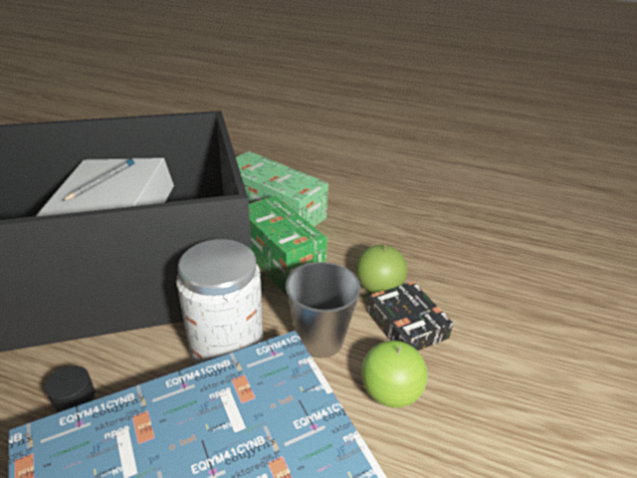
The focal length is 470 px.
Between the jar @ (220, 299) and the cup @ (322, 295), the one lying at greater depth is the cup.
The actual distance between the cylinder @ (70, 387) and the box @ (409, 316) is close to 38.0 cm.
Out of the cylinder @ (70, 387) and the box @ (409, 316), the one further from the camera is the box.
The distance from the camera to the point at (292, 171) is 78.1 cm.
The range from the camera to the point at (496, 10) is 239.4 cm.
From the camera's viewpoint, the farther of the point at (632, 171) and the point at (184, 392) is the point at (632, 171).
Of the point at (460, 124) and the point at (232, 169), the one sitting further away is the point at (460, 124).
